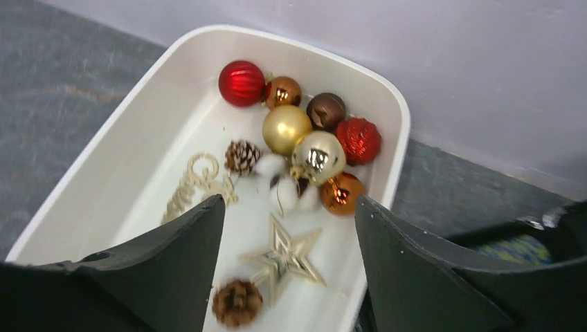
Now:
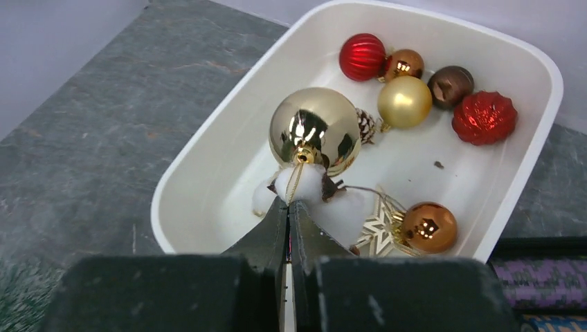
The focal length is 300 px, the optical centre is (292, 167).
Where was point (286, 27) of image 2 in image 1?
[160, 46]
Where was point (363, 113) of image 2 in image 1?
[247, 145]
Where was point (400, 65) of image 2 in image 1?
[279, 93]
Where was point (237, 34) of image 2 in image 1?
[101, 52]
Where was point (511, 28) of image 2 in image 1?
[368, 61]
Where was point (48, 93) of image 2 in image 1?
out of view
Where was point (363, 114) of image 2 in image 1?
[247, 145]
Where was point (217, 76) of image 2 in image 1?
[79, 105]
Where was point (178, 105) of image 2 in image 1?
[30, 143]
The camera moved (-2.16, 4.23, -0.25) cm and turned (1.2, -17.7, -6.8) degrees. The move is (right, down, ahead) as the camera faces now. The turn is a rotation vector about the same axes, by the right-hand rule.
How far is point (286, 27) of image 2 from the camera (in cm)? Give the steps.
Match in image 1: (160, 46)
Lens distortion: small
With the camera's turn undone = (160, 46) rotated by (-1.2, 17.7, 6.8) degrees = (274, 53)
Shift in y = 53 - 27 = 26 px
Pixels from centre = 53 - 167 = -114 px
Depth = (focal length * move down - pixels from centre * move ahead) / shift = (300 * 4.23 - (-114) * (-0.25)) / 26 = (1269 - 28.5) / 26 = 1240.5 / 26 = 47.7 cm
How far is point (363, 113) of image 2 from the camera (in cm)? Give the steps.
Match in image 1: (247, 145)
Lens distortion: small
With the camera's turn undone = (247, 145) rotated by (-1.2, 17.7, 6.8) degrees = (343, 152)
Shift in y = 152 - 113 = 39 px
Pixels from centre = 152 - 167 = -15 px
Depth = (focal length * move down - pixels from centre * move ahead) / shift = (300 * 4.23 - (-15) * (-0.25)) / 39 = (1269 - 3.75) / 39 = 1265.25 / 39 = 32.4 cm
